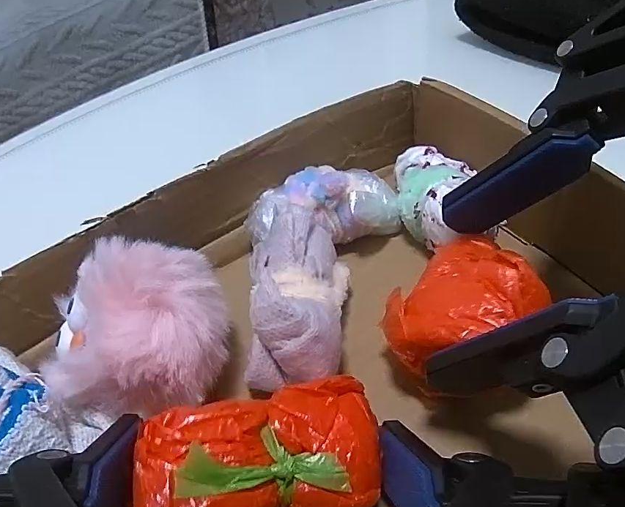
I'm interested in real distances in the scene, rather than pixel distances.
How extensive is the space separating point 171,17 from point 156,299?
3.283 ft

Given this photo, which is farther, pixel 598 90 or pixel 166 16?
pixel 166 16

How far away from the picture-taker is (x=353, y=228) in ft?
0.692

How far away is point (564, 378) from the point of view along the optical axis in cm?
9.8

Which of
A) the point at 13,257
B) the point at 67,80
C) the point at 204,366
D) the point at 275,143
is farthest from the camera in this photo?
the point at 67,80

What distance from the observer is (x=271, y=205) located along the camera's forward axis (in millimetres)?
204

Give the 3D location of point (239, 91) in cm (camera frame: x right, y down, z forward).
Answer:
(-4.6, -10.5, 34.2)

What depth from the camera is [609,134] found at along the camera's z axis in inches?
5.29

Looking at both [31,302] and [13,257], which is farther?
[13,257]

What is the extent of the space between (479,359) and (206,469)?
0.228ft

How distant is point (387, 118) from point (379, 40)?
180mm

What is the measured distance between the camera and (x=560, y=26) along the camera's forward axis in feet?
1.061

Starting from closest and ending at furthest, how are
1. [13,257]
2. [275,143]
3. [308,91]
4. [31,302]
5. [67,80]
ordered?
1. [31,302]
2. [275,143]
3. [13,257]
4. [308,91]
5. [67,80]

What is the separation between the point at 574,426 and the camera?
0.161 metres

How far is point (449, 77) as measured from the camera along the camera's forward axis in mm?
342

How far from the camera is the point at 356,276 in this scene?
212 mm

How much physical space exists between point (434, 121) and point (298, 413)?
153 mm

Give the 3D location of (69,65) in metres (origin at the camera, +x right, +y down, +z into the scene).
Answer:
(-0.445, -0.363, 0.915)

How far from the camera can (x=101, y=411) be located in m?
0.142

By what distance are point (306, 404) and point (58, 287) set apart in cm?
10.6

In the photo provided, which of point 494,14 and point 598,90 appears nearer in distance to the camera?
point 598,90

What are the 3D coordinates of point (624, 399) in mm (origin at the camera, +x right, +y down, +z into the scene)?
(57, 25, 86)

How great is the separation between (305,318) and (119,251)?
2.34 inches
